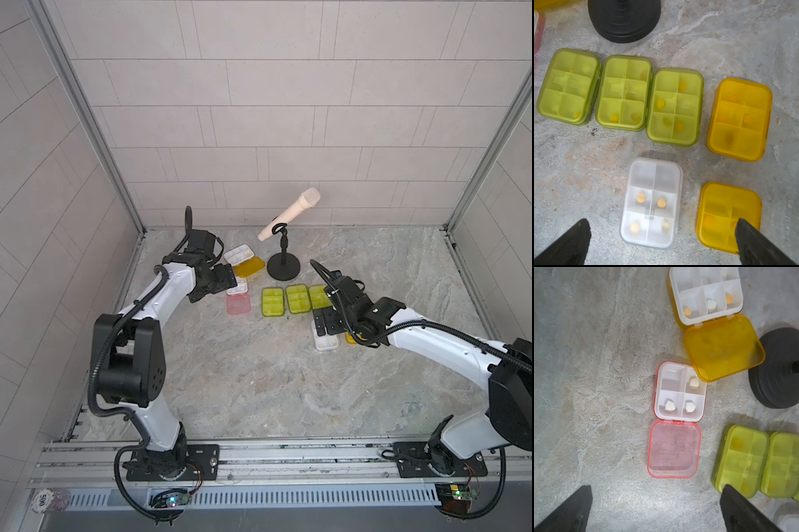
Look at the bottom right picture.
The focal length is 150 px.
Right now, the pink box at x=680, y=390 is 122mm from the gripper tips.
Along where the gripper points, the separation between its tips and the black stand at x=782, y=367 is 152mm.
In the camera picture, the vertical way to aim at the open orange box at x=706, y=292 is up.
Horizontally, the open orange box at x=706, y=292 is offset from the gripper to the right.
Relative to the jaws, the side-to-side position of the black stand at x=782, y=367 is 183mm right.
